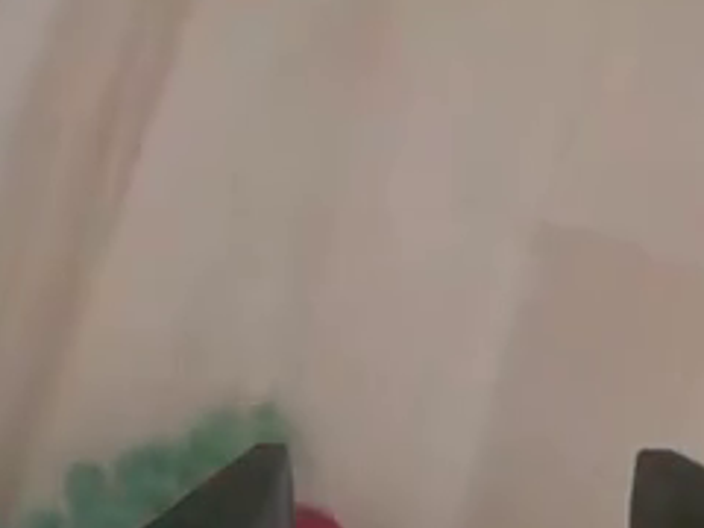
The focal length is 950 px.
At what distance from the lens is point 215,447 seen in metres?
0.200

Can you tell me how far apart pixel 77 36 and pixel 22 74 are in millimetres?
16

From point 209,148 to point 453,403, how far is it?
82 millimetres

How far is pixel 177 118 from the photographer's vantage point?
0.229 metres

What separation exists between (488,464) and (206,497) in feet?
0.392

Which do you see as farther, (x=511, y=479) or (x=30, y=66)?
(x=30, y=66)

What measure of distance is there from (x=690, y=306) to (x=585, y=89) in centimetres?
5.7

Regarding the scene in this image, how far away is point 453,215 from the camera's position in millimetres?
220

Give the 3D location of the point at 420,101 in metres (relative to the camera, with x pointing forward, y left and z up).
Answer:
(0.229, -0.016, 0.038)

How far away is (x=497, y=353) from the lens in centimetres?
21.0

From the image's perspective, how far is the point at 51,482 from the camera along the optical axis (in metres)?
0.202

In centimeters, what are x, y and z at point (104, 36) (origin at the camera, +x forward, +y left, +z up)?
(23.6, 6.0, 5.4)

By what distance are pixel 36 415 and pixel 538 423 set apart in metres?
0.110

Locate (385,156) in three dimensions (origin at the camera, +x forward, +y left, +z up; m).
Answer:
(0.225, -0.008, 0.024)

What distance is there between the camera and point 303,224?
0.722 ft

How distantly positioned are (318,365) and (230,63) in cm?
7.7

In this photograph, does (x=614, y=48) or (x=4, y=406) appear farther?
(x=614, y=48)

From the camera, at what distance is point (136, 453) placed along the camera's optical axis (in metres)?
0.198

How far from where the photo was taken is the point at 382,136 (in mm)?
227

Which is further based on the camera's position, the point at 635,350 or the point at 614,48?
the point at 614,48

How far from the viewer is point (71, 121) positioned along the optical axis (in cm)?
22.9
